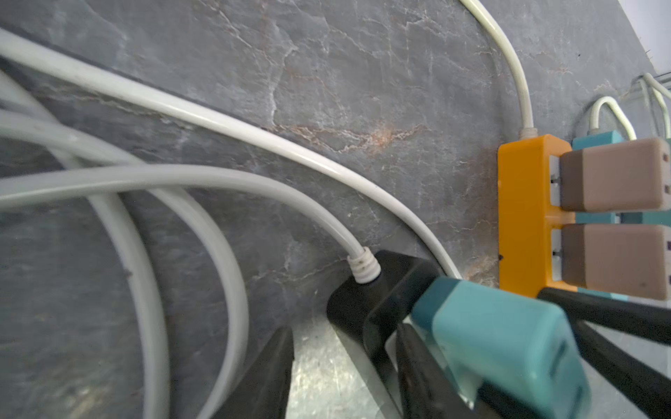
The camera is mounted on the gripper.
[request] To focus on the orange strip instead of the teal two-port USB plug, should a photographer set the lens nearer or farther?
[reply] Farther.
[request] If someone blew on the orange strip from the side facing away from the middle of the photo, which way would it drift in the image, left or right?
[reply] Left.
[request] Is `depth(the teal two-port USB plug) - depth(the orange strip)` positive or negative?
[reply] Negative.
[request] If the photo were rotated 180 degrees, which side would the teal two-port USB plug end up on, left or right?
[reply] Left.
